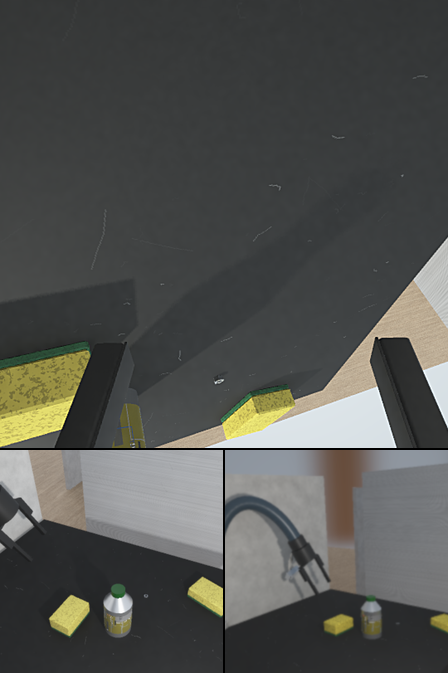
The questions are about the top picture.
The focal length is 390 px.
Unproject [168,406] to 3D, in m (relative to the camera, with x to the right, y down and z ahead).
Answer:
(-0.065, 0.211, 0.453)

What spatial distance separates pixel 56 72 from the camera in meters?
0.135

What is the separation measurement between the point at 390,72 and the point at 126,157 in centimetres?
12.7

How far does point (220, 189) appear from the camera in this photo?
20.3cm

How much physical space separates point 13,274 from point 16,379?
9.3 cm

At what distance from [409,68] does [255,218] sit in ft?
0.365

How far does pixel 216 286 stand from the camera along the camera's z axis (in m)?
0.277

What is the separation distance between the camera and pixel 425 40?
0.553 ft

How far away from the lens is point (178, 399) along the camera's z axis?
0.447 meters

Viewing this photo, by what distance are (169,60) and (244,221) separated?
110 millimetres

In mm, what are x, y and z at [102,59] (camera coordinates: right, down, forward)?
(-42, -57, 136)

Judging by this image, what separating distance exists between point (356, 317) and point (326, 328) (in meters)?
0.036

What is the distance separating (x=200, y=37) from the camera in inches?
5.50

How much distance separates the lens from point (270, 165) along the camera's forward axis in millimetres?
200

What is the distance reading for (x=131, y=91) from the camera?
5.81 inches

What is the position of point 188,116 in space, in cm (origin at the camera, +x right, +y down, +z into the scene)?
(-1.5, -4.5, 16.3)

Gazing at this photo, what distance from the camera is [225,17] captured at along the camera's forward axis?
137 millimetres
